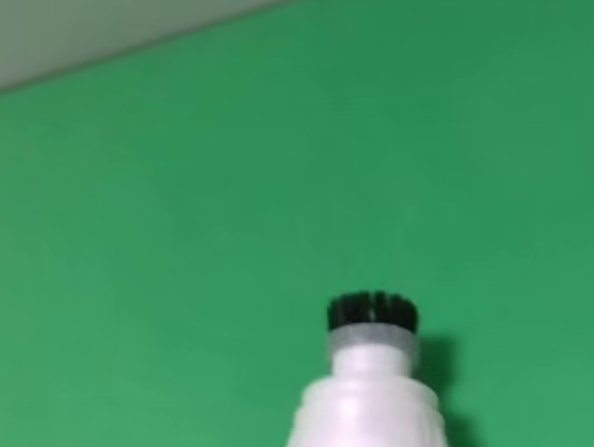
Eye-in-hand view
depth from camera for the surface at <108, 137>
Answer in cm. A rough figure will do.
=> 49 cm
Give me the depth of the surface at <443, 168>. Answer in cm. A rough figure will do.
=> 43 cm
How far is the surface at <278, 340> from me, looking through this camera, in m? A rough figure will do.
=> 0.40 m
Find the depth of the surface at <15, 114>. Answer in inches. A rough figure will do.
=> 20 in
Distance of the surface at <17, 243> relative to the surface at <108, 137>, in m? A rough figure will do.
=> 0.06 m
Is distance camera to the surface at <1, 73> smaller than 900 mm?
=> yep
